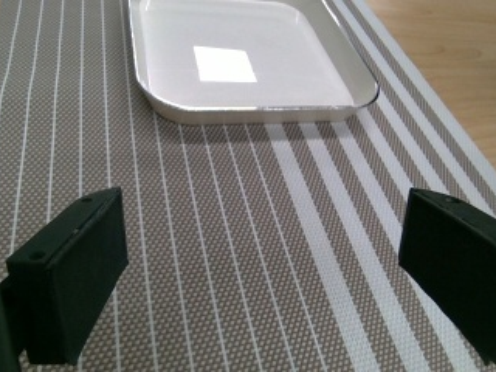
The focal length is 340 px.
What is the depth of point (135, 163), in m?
0.167
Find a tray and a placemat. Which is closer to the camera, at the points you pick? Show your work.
Tray: at (244, 61), depth ≈ 23.0 cm
Placemat: at (264, 285), depth ≈ 14.6 cm
Comparison: 14.6 < 23.0
Closer to the camera: placemat
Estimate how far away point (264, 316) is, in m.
0.138
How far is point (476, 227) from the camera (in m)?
0.072
